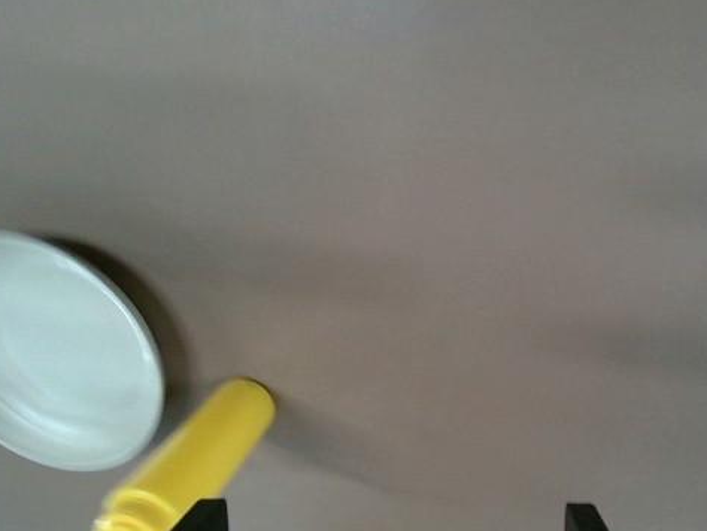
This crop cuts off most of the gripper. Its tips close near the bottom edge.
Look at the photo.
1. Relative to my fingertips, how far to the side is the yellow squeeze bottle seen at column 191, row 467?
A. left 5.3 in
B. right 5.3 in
A
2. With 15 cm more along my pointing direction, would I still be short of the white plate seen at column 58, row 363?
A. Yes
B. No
A
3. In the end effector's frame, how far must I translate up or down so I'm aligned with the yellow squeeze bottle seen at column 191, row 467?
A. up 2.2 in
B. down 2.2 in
B
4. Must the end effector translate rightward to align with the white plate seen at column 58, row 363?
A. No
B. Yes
A
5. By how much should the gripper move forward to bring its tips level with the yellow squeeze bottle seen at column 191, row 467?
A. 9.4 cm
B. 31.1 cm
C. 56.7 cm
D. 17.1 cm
D
